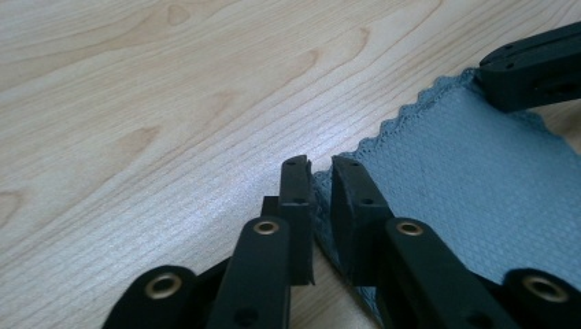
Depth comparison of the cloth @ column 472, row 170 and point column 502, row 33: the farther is point column 502, row 33.
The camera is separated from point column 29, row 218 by 4 inches.
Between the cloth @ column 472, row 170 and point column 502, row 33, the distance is 4 inches.
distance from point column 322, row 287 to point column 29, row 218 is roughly 4 inches
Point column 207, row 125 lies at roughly 5 inches from the camera.
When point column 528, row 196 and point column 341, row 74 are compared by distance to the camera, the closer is point column 528, row 196.
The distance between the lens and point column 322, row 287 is 4 inches.
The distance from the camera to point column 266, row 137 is 5 inches.
